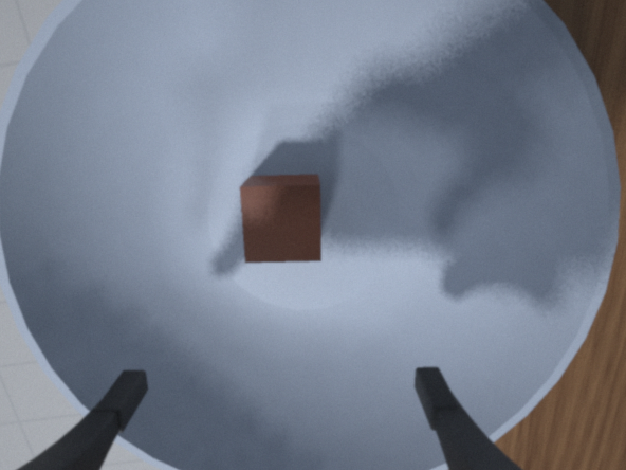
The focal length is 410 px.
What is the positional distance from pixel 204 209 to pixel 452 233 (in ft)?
0.317

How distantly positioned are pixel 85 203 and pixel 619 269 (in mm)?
210

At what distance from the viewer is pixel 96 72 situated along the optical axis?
0.115 metres

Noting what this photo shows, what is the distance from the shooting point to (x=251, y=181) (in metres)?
0.141

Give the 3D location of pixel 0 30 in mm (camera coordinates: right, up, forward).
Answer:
(-114, 74, 145)

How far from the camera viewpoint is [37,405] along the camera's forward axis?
19.0 centimetres

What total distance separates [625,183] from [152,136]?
7.14 inches

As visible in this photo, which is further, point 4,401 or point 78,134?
point 4,401

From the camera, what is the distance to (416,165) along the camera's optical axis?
0.507ft

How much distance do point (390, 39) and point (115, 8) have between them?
0.259 feet

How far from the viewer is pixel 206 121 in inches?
5.76

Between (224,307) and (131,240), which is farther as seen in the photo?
(224,307)

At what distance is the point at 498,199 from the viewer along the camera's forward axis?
0.465 ft

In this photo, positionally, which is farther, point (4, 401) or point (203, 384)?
point (4, 401)

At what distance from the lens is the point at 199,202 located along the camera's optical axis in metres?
0.158

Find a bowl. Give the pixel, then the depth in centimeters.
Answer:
(413,208), 16.0 centimeters

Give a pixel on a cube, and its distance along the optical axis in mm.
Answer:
(281,218), 134 mm

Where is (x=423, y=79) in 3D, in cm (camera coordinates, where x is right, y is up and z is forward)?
(3.6, 5.1, 13.4)

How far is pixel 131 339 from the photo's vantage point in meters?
0.148
